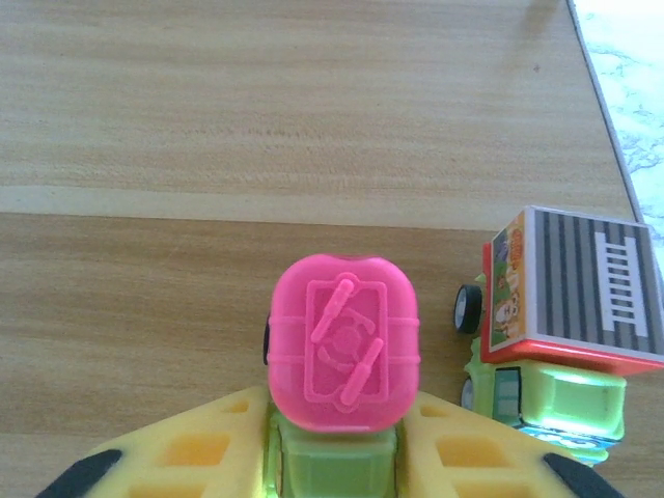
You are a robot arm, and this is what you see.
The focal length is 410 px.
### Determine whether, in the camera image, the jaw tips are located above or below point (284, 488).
The jaw tips appear above point (284, 488) in the camera image.

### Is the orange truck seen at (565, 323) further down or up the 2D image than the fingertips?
In the 2D image, the orange truck seen at (565, 323) appears further up.

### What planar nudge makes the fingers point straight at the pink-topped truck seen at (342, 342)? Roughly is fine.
The offset is 1 millimeter to the right and 31 millimeters up.

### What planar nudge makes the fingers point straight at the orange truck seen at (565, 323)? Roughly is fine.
The offset is 43 millimeters to the right and 28 millimeters up.

